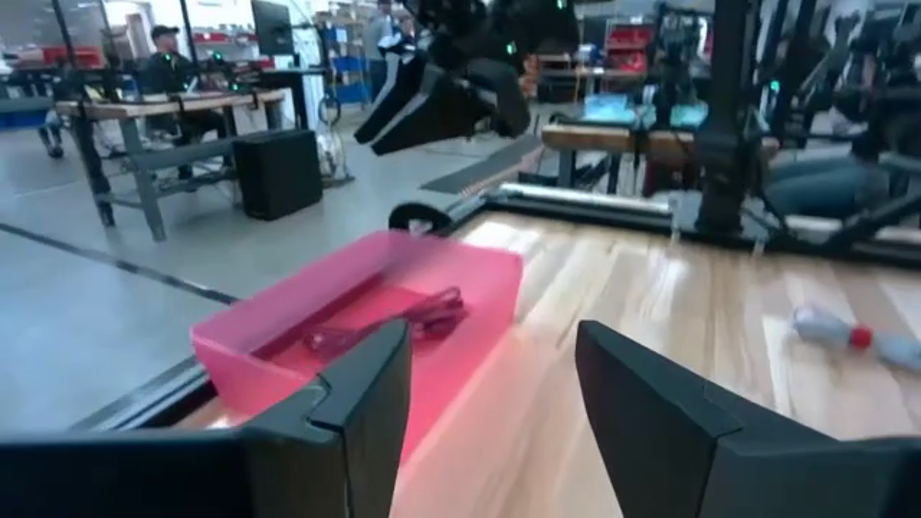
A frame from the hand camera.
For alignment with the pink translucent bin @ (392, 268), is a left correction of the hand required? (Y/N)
Y
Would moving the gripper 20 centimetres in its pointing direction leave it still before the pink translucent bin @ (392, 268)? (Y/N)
Y
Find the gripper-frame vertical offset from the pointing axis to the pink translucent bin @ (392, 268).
13.6 centimetres down
